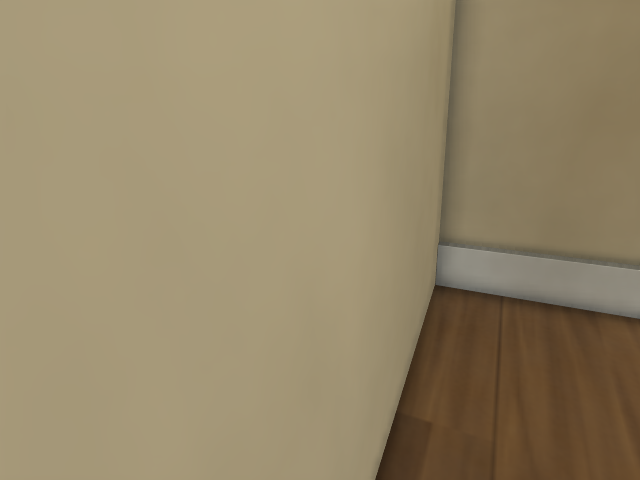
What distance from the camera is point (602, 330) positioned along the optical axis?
0.60m

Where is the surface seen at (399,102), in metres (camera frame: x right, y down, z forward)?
(0.066, -0.115, 0.316)

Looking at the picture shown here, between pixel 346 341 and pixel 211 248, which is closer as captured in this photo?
pixel 211 248

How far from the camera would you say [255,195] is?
0.462 feet

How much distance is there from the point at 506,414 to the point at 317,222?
1.449ft

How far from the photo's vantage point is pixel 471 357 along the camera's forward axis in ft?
1.88

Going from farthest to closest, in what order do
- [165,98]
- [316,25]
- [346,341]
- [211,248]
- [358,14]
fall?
[346,341] > [358,14] > [316,25] > [211,248] > [165,98]

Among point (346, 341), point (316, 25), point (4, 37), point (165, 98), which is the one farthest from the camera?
point (346, 341)

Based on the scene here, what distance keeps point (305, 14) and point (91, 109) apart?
0.361 ft

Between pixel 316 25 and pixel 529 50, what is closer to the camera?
pixel 316 25

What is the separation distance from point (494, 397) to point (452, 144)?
38.4 centimetres

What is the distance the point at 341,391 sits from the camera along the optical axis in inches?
10.60

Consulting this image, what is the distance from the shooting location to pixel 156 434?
0.361 ft

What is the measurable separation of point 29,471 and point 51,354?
0.95 inches

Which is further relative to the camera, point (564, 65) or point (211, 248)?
point (564, 65)

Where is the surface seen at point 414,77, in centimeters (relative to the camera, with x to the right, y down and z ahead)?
(8.9, -15.3, 35.5)

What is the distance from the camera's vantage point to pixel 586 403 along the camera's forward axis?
488 millimetres

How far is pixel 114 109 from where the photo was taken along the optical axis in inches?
3.37

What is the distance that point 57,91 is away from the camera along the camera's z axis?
7.4 centimetres

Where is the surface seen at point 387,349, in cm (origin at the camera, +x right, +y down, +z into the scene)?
(7.1, 11.5, 39.9)

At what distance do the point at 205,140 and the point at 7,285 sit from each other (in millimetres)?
62

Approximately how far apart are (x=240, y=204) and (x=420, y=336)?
21.66 inches

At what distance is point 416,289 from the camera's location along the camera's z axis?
0.53 meters
